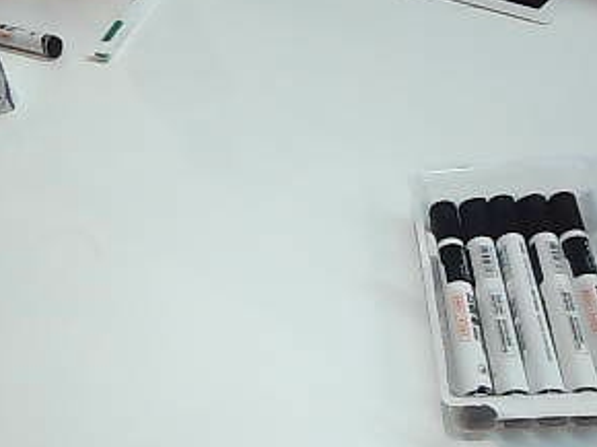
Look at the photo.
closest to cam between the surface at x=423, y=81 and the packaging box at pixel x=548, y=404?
the packaging box at pixel x=548, y=404
